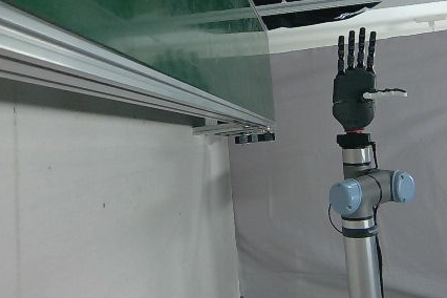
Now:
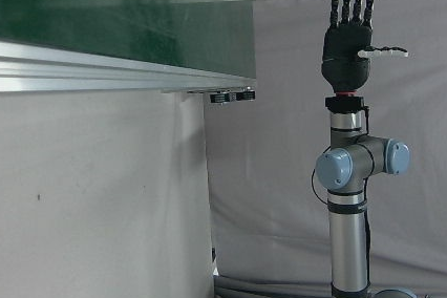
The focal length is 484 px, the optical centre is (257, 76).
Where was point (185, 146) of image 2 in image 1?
[213, 185]
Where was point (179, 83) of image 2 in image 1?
[214, 106]
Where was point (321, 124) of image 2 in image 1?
[337, 164]
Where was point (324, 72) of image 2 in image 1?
[335, 113]
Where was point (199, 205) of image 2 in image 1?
[227, 242]
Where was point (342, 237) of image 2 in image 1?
[357, 260]
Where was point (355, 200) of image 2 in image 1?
[366, 225]
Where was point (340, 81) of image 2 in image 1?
[349, 120]
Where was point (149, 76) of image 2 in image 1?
[196, 96]
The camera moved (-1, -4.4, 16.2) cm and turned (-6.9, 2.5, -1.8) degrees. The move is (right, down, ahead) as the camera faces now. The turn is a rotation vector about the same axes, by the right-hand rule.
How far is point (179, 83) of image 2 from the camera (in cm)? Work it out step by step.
Match in image 1: (214, 106)
Lens distortion: small
Without the rotation = (214, 106) rotated by (6.9, -2.5, 1.8) degrees = (193, 46)
Parallax in y = 46 - 83 = -37 px
Pixels from centre = 46 - 76 = -30 px
Depth = (focal length · move down - pixels from centre · move ahead) / parallax = (484 · (-4.4) - (-30) · 16.2) / (-37) = (-2129.6 - (-486)) / (-37) = -1643.6 / (-37) = 44.4 cm
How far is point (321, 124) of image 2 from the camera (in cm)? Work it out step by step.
Match in image 1: (337, 164)
Lens distortion: small
Without the rotation = (337, 164) rotated by (6.9, -2.5, 1.8) degrees = (313, 107)
Parallax in y = 107 - 124 = -17 px
Pixels from centre = 107 - 76 = 31 px
Depth = (focal length · move down - pixels from centre · move ahead) / parallax = (484 · (-4.4) - 31 · 16.2) / (-17) = (-2129.6 - 502.2) / (-17) = -2631.8 / (-17) = 154.8 cm
